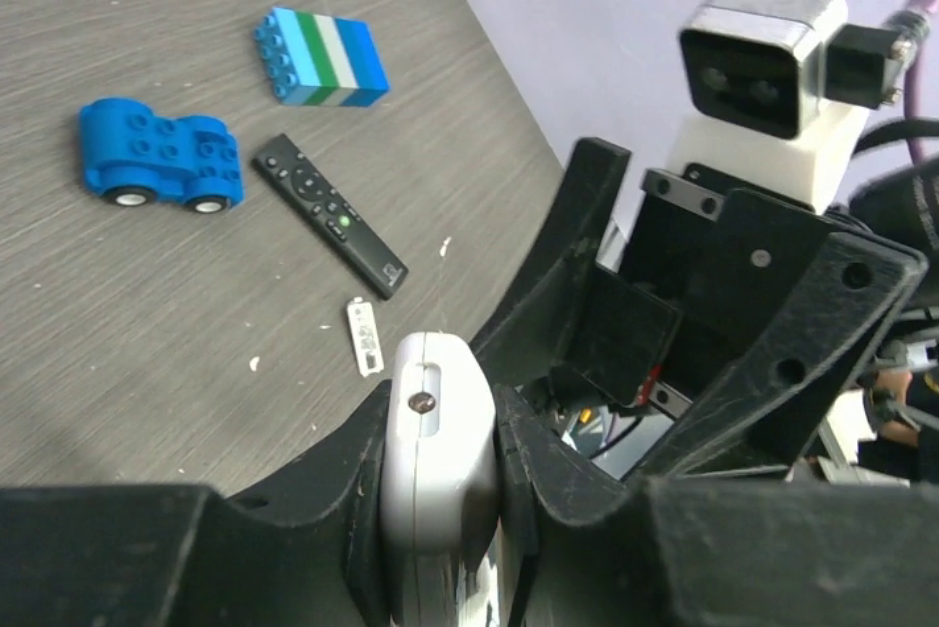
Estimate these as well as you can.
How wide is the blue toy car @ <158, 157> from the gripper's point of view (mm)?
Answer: Roughly 51 mm
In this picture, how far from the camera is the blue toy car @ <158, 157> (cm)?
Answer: Roughly 33.9 cm
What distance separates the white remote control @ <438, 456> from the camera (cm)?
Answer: Roughly 9.7 cm
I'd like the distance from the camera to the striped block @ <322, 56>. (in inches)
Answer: Roughly 18.0 in
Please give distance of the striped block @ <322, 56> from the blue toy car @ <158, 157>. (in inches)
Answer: Roughly 7.1 in
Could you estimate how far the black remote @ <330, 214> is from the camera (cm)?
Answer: Roughly 45.1 cm
